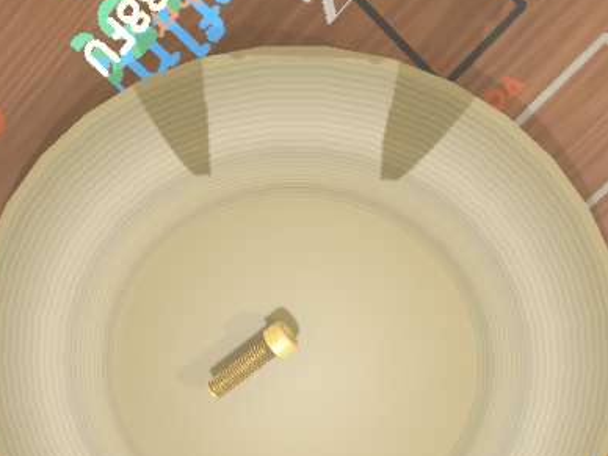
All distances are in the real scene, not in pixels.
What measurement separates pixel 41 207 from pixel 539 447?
0.203 meters

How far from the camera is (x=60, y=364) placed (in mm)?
254

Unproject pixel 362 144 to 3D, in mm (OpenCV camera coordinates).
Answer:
(20, -28, 233)

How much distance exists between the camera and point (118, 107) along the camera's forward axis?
0.743 feet

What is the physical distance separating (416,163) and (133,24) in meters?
0.107

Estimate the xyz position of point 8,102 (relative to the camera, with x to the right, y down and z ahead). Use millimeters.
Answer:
(-104, -44, 244)

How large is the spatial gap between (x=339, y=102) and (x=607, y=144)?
97 mm

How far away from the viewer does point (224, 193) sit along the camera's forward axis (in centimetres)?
24.2

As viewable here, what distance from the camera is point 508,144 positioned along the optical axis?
226 mm

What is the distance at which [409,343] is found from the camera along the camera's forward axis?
25.5cm

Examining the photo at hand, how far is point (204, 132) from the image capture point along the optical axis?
232 millimetres

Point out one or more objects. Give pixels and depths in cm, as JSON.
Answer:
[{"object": "bolt", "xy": [254, 358], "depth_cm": 24.8}, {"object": "plate", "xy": [386, 381], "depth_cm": 25.9}]

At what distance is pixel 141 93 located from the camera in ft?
0.739

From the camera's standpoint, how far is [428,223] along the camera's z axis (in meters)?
0.242
